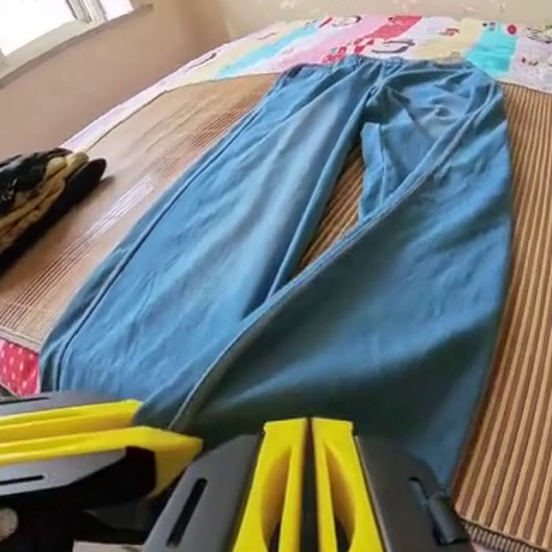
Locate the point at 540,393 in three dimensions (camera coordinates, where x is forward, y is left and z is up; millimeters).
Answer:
(216, -173, -63)

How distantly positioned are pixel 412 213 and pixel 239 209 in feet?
0.577

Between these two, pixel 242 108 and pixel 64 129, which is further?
pixel 64 129

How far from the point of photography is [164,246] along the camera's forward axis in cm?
42.4

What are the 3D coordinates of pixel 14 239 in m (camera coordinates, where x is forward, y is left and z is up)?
(0.565, 0.401, 0.089)

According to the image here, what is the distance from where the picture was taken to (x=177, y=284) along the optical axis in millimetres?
367

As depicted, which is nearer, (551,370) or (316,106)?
(551,370)

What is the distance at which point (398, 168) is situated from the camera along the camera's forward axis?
42.8cm

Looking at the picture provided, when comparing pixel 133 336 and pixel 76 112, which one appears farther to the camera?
pixel 76 112

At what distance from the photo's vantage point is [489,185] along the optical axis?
1.260ft

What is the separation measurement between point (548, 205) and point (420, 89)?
1.088 ft

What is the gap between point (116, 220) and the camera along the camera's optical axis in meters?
0.547

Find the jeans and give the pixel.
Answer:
(302, 266)

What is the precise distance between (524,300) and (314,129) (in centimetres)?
34.8

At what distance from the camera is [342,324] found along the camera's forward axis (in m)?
0.278

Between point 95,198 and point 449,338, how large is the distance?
1.974ft

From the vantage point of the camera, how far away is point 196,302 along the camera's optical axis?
1.113 feet

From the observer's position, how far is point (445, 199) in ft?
1.244
